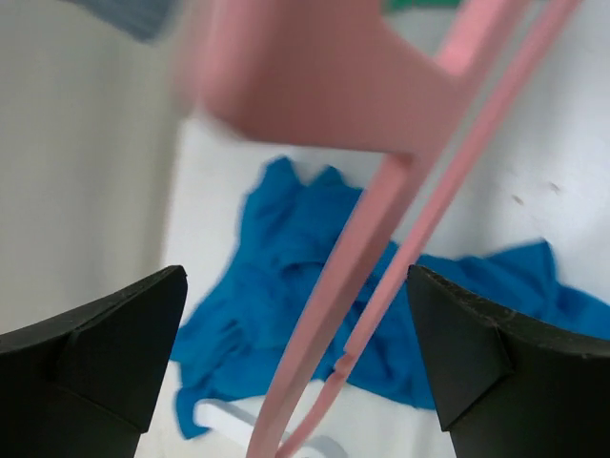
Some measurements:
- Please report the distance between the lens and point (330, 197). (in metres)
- Depth: 0.365 metres.
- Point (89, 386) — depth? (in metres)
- Its depth is about 0.086 metres.
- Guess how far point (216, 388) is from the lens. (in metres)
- I'd estimate 0.450 metres.
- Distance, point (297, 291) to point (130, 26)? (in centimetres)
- My estimate is 24.8 centimetres.
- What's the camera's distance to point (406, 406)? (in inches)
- Point (406, 406) sits about 13.1 inches away.
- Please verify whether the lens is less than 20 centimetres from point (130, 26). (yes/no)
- no
